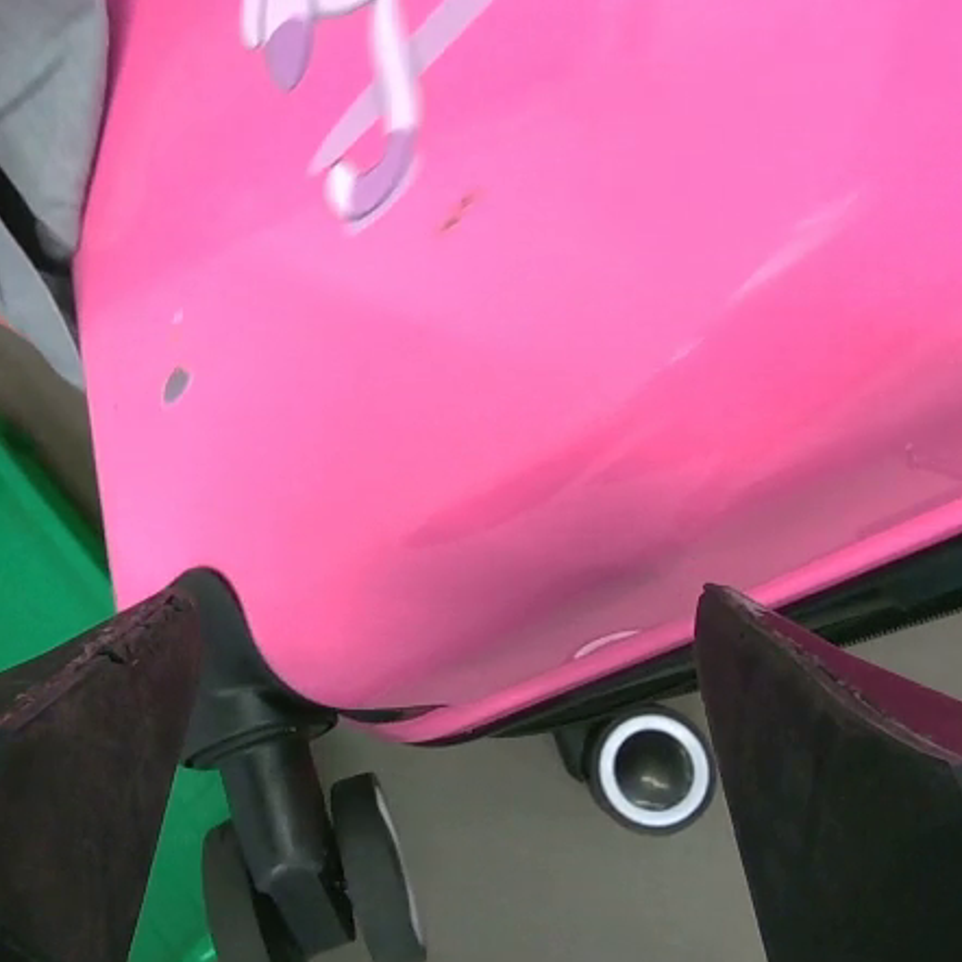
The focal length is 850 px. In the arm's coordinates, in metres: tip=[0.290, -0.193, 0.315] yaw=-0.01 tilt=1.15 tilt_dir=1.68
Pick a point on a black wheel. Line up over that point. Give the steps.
Black wheel: pixel (260, 954)
Where the gripper would land: (615, 688)
Gap right in the picture ≈ -0.074 m
Gap up in the picture ≈ -0.077 m
Picture right, in the arm's axes = (cos(yaw), sin(yaw)) = (cos(-0.01), sin(-0.01)) = (1.000, -0.010)
Picture up, in the arm's axes = (-sin(yaw), cos(yaw)) = (0.010, 1.000)
Move = gap right * picture right + gap up * picture up = -0.074 * (1.000, -0.010) + (-0.077) * (0.010, 1.000) = (-0.075, -0.076) m
Goal = tip + move = (0.290, -0.193) + (-0.075, -0.076) = (0.215, -0.269) m
Length of the move = sqrt((-0.075)^2 + (-0.076)^2) = 0.107 m
Lined up before the move (within 0.02 m)? 0.107 >= 0.02, so no
